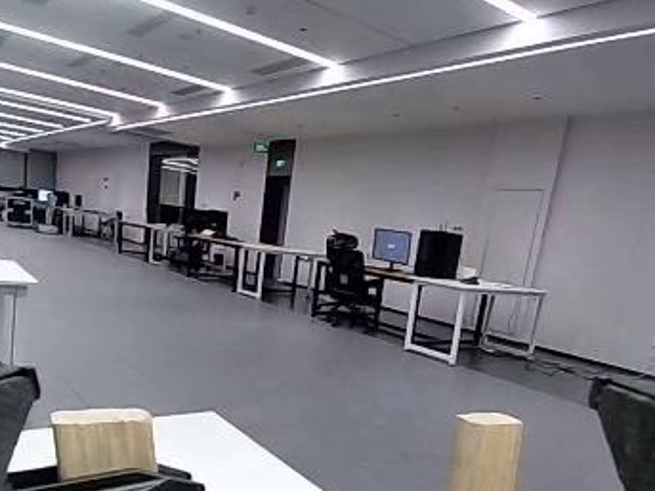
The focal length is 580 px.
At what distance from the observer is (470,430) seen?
0.29 meters

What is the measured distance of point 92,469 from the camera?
0.23m

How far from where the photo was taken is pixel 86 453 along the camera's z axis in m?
0.23

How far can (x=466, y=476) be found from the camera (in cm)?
28.3

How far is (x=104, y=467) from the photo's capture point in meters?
0.23
